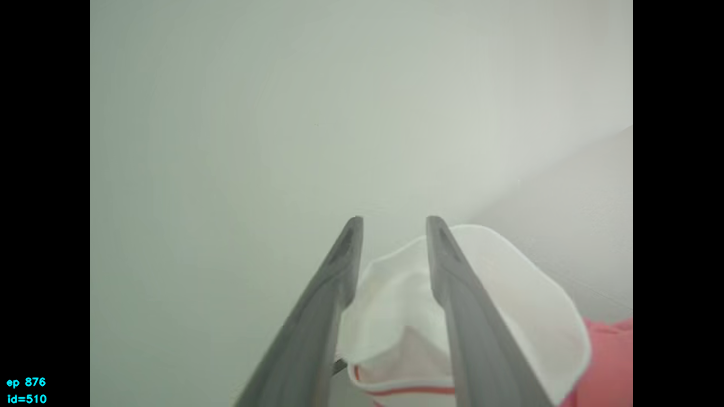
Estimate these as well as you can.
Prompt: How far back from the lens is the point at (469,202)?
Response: I'd say 78.4 cm.

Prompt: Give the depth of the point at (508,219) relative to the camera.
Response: 54.2 cm.

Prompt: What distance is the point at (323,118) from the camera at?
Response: The depth is 55.0 cm.

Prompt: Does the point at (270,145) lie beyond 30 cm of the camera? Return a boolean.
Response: true

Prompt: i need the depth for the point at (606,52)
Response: I'd say 74.0 cm.

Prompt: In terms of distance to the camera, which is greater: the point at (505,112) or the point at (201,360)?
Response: The farther one is the point at (505,112).

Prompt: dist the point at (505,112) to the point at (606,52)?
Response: They're about 37.4 cm apart.

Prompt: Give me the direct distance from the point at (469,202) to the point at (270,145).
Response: Close to 55.8 cm.

